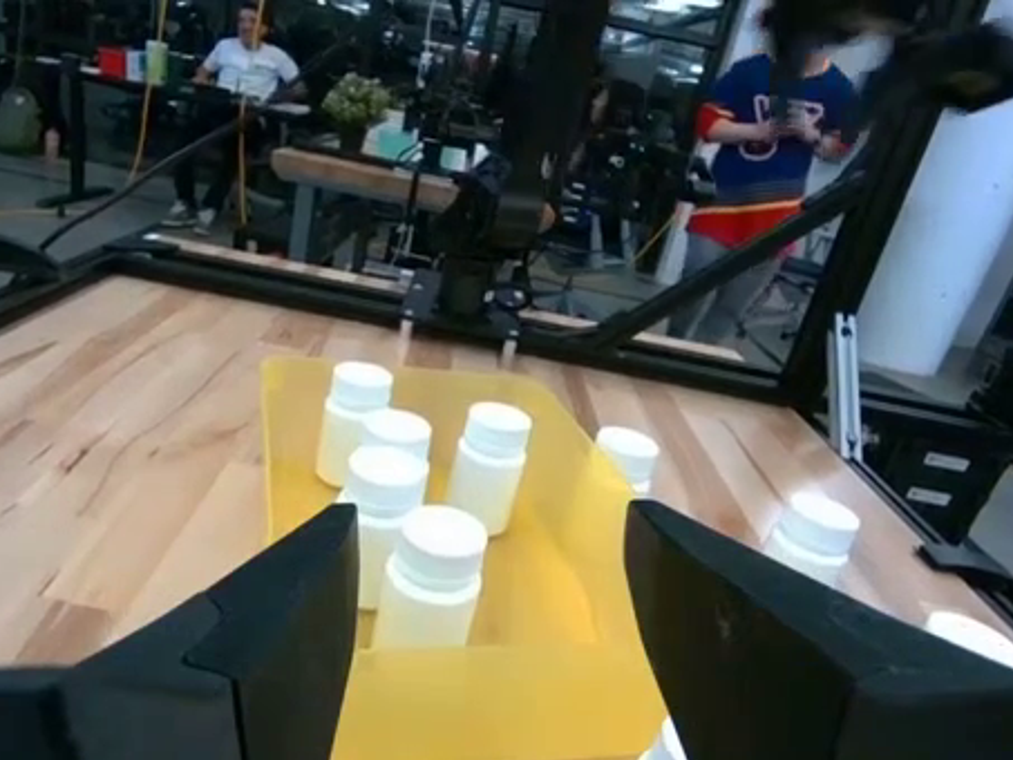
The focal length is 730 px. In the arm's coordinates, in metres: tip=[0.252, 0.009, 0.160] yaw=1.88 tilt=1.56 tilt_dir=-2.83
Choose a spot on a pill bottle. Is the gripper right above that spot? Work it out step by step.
Pill bottle: pixel (363, 381)
Going straight down, the gripper lands: below the image
Offset right in the image: about -0.038 m
Offset up in the image: about 0.305 m
Image right, in the arm's axes = (cos(yaw), sin(yaw)) = (cos(1.88), sin(1.88)) = (-0.304, 0.953)
Image up, in the arm's axes = (-sin(yaw), cos(yaw)) = (-0.953, -0.304)
Move = offset right * image right + offset up * image up = -0.038 * (-0.304, 0.953) + 0.305 * (-0.953, -0.304) = (-0.279, -0.129) m
Goal = tip + move = (0.252, 0.009) + (-0.279, -0.129) = (-0.027, -0.120) m
Length of the move = sqrt((-0.279)^2 + (-0.129)^2) = 0.307 m
Lined up (within 0.02 m)? 0.307 >= 0.02, so no
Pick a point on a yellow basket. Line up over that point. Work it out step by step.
Yellow basket: pixel (531, 696)
Going straight down, the gripper lands: below the image
Offset right in the image: about 0.048 m
Offset up in the image: about 0.112 m
Image right, in the arm's axes = (cos(yaw), sin(yaw)) = (cos(1.88), sin(1.88)) = (-0.304, 0.953)
Image up, in the arm's axes = (-sin(yaw), cos(yaw)) = (-0.953, -0.304)
Move = offset right * image right + offset up * image up = 0.048 * (-0.304, 0.953) + 0.112 * (-0.953, -0.304) = (-0.121, 0.012) m
Goal = tip + move = (0.252, 0.009) + (-0.121, 0.012) = (0.131, 0.021) m
Length of the move = sqrt((-0.121)^2 + 0.012^2) = 0.122 m
Already lined up (within 0.02 m)? 0.122 >= 0.02, so no
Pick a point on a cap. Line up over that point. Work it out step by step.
Cap: pixel (497, 428)
Going straight down, the gripper lands: below the image
Offset right in the image: about 0.040 m
Offset up in the image: about 0.274 m
Image right, in the arm's axes = (cos(yaw), sin(yaw)) = (cos(1.88), sin(1.88)) = (-0.304, 0.953)
Image up, in the arm's axes = (-sin(yaw), cos(yaw)) = (-0.953, -0.304)
Move = offset right * image right + offset up * image up = 0.040 * (-0.304, 0.953) + 0.274 * (-0.953, -0.304) = (-0.273, -0.045) m
Goal = tip + move = (0.252, 0.009) + (-0.273, -0.045) = (-0.021, -0.036) m
Length of the move = sqrt((-0.273)^2 + (-0.045)^2) = 0.277 m
Already lined up (within 0.02 m)? 0.277 >= 0.02, so no
